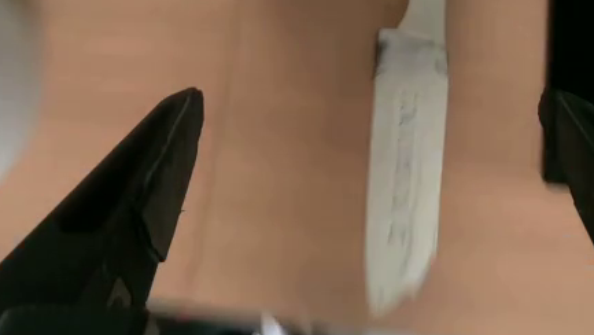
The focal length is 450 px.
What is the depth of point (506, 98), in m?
0.272
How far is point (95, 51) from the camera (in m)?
0.294
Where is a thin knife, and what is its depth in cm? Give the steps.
Position in the image: (409, 137)
Opposite edges: (374, 87), (448, 92)
Size in pixels = √((448 − 374)² + (92 − 87)²) = 74 px
True size ≈ 4.3 cm
Distance = focal length × true size / size in pixels = 450 × 4.3 / 74 = 26.1 cm
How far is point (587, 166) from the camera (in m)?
0.102
